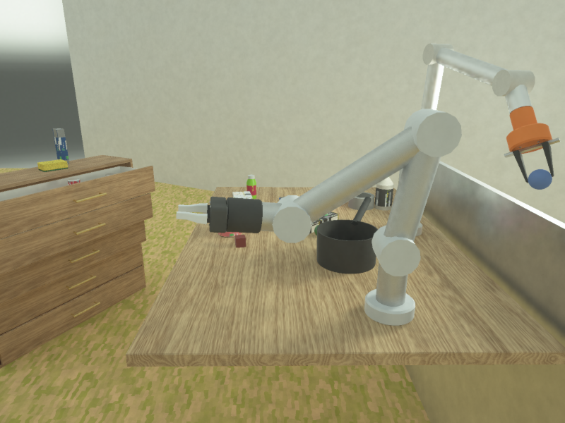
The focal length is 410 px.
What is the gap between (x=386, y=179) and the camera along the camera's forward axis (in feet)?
5.209

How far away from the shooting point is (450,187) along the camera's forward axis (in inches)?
54.03

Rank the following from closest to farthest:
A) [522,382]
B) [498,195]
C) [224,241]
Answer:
[522,382] < [498,195] < [224,241]

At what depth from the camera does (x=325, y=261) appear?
1.106m

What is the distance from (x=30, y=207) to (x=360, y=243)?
1.363 m

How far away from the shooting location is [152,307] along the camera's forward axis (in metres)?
0.922

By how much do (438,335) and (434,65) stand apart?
2.457 ft

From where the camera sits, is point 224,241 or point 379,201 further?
point 379,201

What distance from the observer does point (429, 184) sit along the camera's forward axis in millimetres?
786

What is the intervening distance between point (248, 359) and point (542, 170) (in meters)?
0.700

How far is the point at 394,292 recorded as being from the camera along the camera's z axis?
2.809ft

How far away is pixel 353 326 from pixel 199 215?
0.393 metres

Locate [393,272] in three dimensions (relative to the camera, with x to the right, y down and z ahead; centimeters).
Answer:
(22.5, 12.3, 82.7)

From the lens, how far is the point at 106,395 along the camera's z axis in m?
1.675

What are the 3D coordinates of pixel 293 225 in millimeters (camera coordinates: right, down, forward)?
(23, 30, 851)

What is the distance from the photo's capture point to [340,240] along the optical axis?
3.479ft

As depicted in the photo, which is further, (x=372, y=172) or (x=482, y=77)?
(x=482, y=77)
